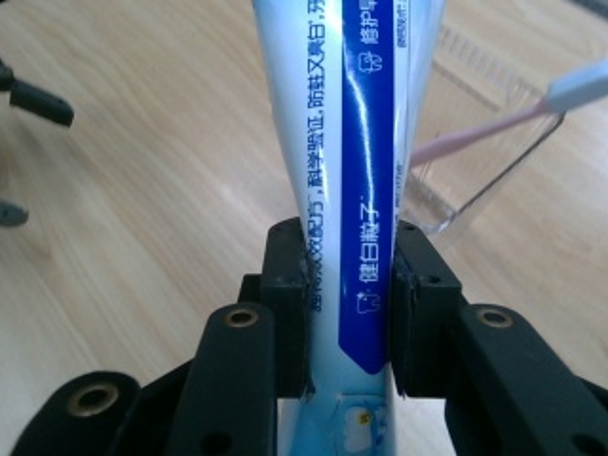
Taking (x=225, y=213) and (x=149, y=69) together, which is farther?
(x=149, y=69)

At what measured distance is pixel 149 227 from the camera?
0.999 feet

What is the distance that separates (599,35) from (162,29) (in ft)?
1.334

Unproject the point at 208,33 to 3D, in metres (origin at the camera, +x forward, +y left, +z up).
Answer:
(0.391, 0.091, 0.185)

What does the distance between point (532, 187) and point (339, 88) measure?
27.8cm

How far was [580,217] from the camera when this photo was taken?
0.963 feet

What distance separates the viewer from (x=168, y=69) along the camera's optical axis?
1.223 feet

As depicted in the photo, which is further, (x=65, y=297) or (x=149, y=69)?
(x=149, y=69)

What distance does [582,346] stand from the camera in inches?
10.05

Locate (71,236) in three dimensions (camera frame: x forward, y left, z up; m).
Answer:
(0.303, 0.171, -0.006)

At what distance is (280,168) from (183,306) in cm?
12.6

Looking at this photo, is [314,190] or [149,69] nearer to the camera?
[314,190]

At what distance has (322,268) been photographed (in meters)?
0.085

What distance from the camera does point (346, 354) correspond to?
0.275ft

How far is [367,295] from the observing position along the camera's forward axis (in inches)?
3.30

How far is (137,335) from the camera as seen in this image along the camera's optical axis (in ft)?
0.887

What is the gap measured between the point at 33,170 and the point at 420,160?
300mm

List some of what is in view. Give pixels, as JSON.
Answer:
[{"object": "clear plastic cup", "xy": [458, 190]}]
